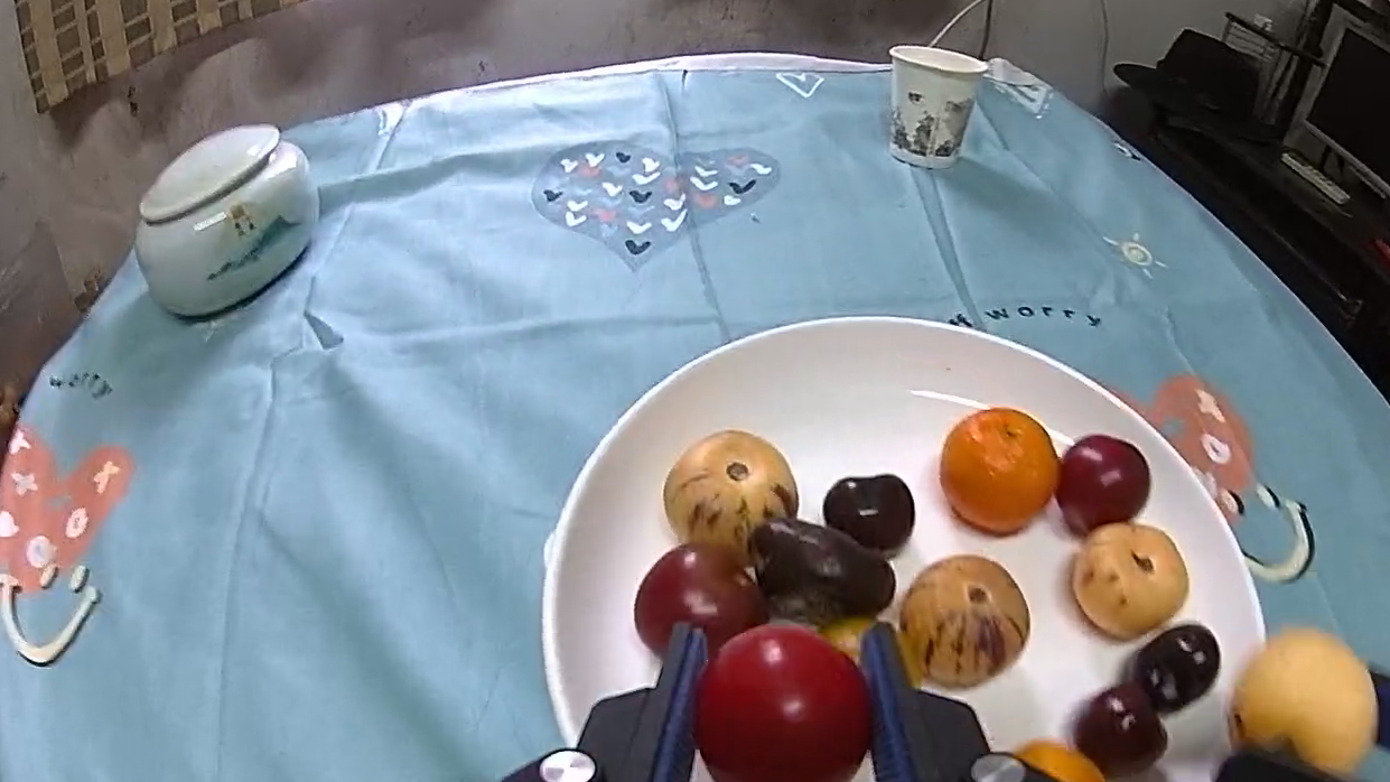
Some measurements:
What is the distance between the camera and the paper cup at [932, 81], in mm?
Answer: 422 mm.
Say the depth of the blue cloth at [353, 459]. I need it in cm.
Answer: 26.2 cm.
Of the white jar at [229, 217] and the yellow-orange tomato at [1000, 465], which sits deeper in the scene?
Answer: The white jar.
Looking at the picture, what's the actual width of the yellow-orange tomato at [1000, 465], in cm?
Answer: 4.6 cm.
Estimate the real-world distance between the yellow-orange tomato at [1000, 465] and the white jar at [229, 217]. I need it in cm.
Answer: 42.8 cm.
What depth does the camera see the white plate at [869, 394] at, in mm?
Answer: 289 mm.
